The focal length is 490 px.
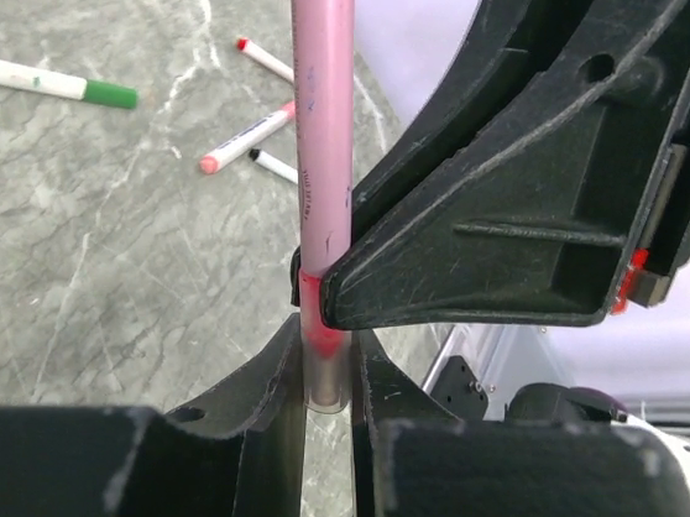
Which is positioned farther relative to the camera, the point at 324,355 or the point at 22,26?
the point at 22,26

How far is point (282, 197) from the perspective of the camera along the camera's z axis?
0.378m

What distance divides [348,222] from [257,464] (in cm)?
5.4

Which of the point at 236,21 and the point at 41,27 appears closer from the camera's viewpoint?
the point at 41,27

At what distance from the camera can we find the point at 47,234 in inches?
10.13

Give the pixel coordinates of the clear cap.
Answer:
[325, 385]

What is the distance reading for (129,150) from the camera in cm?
30.1

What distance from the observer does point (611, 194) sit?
0.397ft

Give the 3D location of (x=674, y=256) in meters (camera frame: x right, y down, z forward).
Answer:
(0.088, 0.000, 0.127)

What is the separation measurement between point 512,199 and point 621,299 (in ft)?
0.160

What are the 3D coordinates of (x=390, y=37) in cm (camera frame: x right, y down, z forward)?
(4.8, -23.4, 51.7)

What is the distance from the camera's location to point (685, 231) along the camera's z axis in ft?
0.409

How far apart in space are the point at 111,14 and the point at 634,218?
1.087 feet

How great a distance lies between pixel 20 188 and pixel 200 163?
0.357 ft

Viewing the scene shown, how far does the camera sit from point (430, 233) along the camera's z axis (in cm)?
10.5

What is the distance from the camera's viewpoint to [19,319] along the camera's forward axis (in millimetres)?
239

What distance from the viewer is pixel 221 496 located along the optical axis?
53 mm
